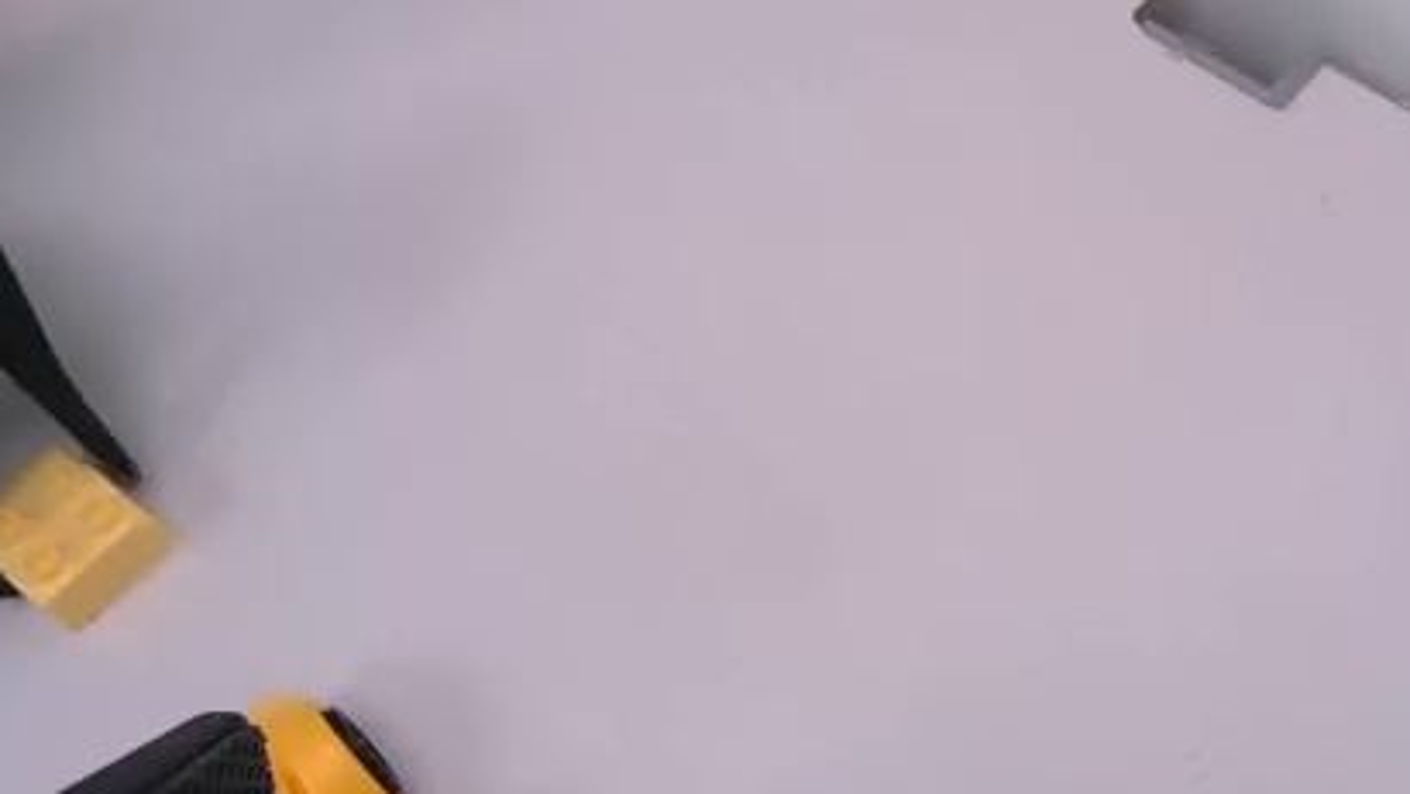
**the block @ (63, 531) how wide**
3.9 centimeters

